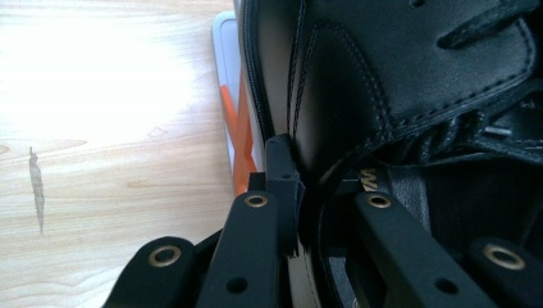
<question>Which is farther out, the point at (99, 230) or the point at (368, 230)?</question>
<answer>The point at (99, 230).</answer>
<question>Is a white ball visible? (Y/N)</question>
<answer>N.</answer>
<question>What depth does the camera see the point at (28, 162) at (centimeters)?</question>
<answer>About 29.2 centimeters.</answer>
